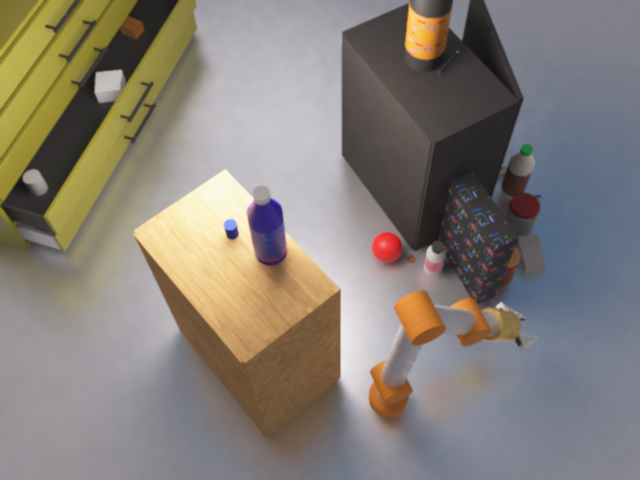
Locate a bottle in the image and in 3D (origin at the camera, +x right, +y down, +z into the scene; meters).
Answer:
[435,258], at (0.288, 0.046, 1.797)

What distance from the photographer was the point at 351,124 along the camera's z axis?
1.89m

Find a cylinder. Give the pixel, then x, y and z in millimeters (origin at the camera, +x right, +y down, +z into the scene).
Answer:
(231, 229), at (-166, -20, 1353)

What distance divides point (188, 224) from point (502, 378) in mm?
841

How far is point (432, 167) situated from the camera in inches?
62.39

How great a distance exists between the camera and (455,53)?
1.62 m

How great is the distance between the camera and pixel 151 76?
2075 millimetres

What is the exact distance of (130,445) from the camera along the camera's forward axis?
166.0 cm

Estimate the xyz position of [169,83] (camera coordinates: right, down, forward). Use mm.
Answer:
(-464, -482, 2225)

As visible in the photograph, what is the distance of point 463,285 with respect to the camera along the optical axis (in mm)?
1845

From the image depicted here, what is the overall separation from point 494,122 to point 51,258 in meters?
1.19

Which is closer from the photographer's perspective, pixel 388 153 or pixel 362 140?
pixel 388 153

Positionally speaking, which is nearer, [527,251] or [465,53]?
[465,53]

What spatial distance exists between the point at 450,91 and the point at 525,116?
635 millimetres

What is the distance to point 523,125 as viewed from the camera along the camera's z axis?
2.11m

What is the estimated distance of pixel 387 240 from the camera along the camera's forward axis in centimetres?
183.6

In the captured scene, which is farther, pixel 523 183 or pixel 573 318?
pixel 523 183

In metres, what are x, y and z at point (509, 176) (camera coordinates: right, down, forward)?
(0.501, -0.168, 1.909)

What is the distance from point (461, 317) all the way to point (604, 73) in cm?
116.8
